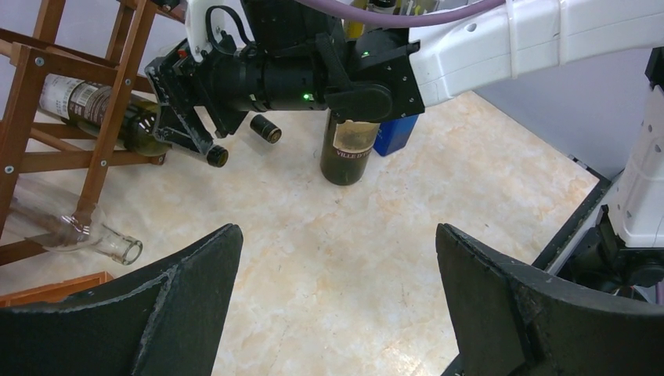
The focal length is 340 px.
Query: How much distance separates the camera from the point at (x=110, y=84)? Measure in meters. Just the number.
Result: 0.392
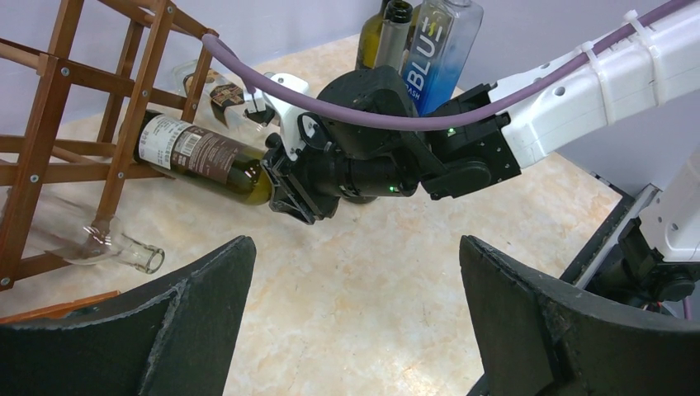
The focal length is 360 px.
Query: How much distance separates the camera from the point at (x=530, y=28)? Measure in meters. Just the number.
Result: 0.729
